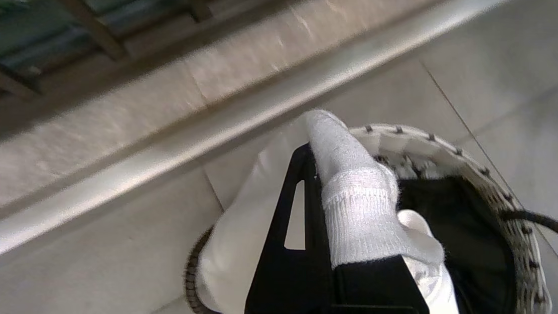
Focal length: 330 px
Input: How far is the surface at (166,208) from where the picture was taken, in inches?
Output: Roughly 29.3 inches from the viewpoint.
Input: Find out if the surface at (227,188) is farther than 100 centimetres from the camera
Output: No
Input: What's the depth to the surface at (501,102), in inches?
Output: About 30.6 inches from the camera.
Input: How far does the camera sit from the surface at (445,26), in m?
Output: It's 0.737 metres away.
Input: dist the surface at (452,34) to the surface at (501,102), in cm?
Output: About 20.6 centimetres, straight-line.
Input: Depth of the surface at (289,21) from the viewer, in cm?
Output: Looks like 52.7 centimetres.
